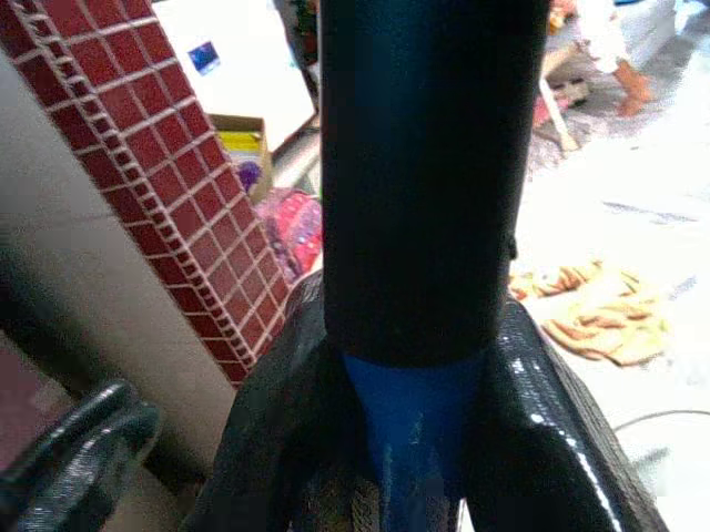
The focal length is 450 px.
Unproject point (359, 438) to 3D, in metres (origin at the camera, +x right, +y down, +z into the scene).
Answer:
(0.001, 0.025, 0.062)

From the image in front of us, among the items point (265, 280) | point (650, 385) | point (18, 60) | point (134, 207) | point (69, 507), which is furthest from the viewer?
point (650, 385)

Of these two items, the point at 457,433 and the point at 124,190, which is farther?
the point at 124,190

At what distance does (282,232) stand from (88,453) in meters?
0.79

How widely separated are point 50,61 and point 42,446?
0.42 meters

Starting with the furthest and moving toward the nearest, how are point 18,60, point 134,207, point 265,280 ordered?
point 265,280, point 134,207, point 18,60

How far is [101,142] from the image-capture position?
50.0cm

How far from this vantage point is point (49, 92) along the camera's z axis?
467mm

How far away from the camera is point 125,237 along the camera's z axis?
1.903ft

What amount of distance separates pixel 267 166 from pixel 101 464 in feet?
3.51

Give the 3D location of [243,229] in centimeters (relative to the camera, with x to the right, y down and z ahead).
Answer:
(-17.5, -4.6, 70.4)

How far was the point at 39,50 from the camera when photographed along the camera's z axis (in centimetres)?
43.8

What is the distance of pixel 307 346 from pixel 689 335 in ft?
4.03

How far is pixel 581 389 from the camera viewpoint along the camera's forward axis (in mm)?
63

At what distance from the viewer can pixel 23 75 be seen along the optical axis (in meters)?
0.47

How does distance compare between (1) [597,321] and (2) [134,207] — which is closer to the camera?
(2) [134,207]

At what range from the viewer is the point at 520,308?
73 mm

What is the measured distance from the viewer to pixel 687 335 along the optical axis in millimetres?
1017

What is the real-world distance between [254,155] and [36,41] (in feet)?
2.37

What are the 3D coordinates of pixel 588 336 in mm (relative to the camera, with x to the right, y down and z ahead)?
(556, 185, 1075)

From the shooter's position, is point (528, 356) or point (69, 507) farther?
point (69, 507)

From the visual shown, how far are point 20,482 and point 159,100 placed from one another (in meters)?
0.50

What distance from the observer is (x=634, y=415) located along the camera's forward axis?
0.91m
